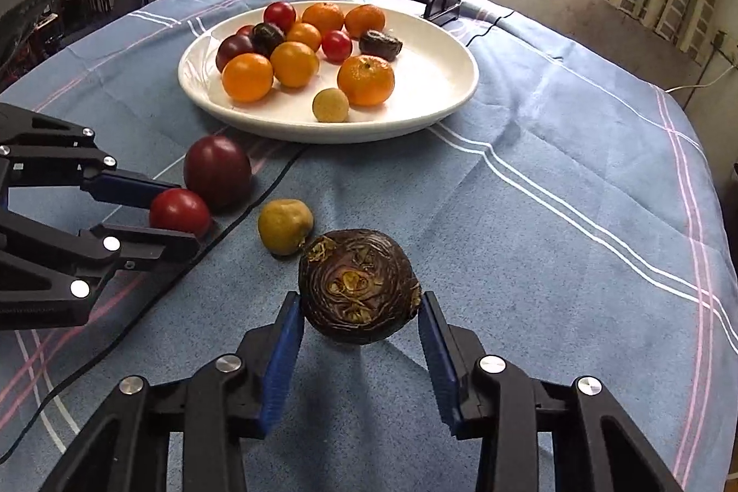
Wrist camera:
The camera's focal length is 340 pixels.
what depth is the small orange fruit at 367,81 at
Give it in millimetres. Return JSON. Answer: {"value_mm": 225}
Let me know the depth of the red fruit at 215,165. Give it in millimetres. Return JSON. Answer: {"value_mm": 165}
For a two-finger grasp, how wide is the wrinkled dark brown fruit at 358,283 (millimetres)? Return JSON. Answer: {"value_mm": 42}
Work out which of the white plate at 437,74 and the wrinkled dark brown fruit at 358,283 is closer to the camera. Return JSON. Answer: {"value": "wrinkled dark brown fruit"}
